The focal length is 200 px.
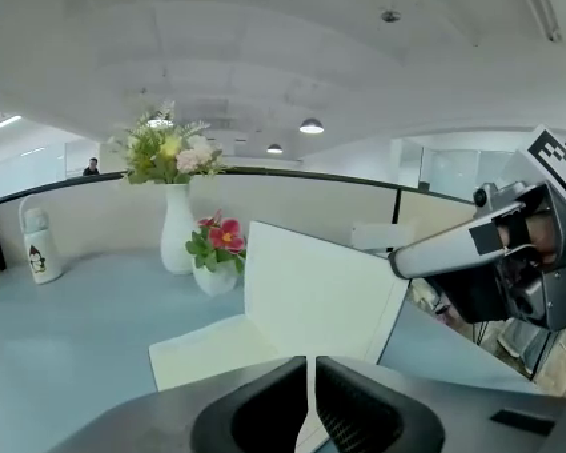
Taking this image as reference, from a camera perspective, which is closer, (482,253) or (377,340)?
(482,253)

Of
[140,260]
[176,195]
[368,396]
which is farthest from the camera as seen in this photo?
[140,260]

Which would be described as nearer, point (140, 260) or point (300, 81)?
point (140, 260)

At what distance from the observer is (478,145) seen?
283.8 centimetres

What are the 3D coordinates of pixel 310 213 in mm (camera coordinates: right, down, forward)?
(110, -51, 792)

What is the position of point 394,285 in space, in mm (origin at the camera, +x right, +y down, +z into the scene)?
(80, 41, 126)

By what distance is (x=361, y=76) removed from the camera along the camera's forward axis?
353.4 cm

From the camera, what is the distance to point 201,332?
0.235m

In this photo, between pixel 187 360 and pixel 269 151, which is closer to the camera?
pixel 187 360

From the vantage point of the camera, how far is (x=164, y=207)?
0.620 m

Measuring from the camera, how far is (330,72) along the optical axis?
356.6 cm

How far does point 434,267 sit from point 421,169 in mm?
4772

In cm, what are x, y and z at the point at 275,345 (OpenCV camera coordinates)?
(-1.2, 14.3, 21.6)

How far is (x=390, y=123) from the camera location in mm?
3510

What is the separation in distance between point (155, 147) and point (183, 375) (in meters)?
0.388

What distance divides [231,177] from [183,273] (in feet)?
1.217

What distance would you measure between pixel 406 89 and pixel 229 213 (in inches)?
167.63

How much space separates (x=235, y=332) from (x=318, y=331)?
5.00 inches

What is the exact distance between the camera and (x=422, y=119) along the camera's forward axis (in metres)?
2.947

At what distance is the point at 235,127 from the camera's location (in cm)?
532.1

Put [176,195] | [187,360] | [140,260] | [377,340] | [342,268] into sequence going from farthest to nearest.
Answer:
1. [140,260]
2. [176,195]
3. [187,360]
4. [342,268]
5. [377,340]

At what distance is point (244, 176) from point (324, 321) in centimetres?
61.1

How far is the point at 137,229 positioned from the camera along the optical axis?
0.599m
